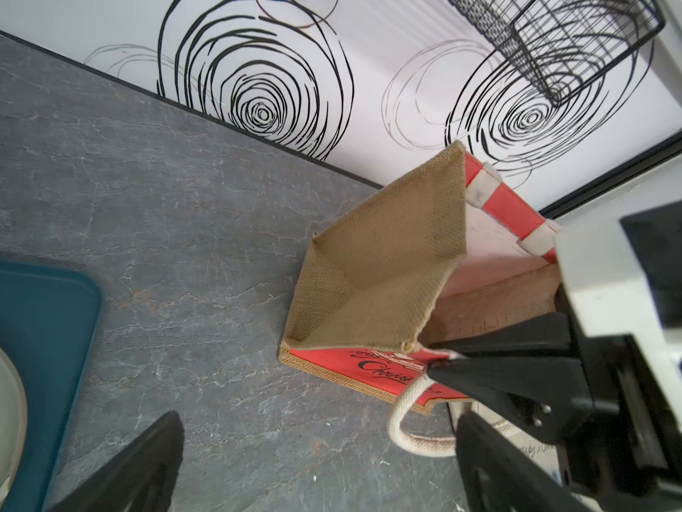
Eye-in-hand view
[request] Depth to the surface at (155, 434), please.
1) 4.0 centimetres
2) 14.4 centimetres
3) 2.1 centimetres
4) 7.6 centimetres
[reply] 4
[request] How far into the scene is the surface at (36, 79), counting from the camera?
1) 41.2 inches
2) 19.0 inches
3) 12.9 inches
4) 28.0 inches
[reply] 3
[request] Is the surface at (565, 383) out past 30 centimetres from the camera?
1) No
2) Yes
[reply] 1
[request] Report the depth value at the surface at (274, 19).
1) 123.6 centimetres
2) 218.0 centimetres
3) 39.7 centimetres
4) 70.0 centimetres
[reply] 3
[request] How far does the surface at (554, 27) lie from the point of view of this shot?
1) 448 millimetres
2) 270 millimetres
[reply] 1
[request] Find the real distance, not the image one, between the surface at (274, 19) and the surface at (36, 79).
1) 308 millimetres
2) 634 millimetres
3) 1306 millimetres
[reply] 1
